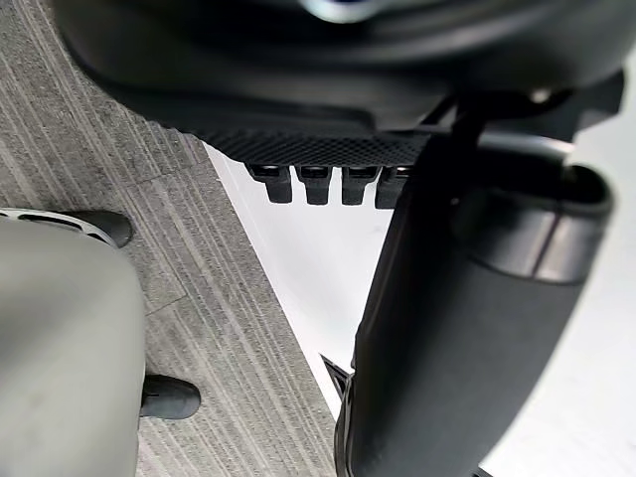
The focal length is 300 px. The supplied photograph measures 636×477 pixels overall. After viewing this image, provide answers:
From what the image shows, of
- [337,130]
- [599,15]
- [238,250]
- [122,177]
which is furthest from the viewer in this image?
[238,250]

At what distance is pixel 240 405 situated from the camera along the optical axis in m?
0.611

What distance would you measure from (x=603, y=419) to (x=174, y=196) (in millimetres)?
604

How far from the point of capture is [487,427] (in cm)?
4.9

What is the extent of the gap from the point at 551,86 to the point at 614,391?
0.164 m

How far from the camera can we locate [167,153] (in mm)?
526

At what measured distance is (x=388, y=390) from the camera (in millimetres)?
51

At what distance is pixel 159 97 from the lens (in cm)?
4.9

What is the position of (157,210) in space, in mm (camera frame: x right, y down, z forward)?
(-308, -76, 522)

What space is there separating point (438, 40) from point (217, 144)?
0.055m

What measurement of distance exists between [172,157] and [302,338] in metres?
0.428

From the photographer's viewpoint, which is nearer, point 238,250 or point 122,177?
point 122,177

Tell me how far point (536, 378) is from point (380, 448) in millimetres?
30

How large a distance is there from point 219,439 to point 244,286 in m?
0.310

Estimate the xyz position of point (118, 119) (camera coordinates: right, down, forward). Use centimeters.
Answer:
(-35.4, -22.2, 48.9)

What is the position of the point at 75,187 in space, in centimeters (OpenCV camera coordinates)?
(-40.8, -10.5, 46.6)

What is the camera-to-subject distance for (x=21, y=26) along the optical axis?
1.368 feet

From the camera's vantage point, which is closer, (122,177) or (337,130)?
(337,130)

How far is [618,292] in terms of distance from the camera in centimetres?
11.7

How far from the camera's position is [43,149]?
0.445m

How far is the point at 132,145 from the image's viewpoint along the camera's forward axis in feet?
1.641

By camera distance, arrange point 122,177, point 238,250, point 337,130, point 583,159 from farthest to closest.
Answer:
point 238,250 > point 122,177 > point 583,159 > point 337,130

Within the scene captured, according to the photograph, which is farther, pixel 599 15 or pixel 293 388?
pixel 293 388
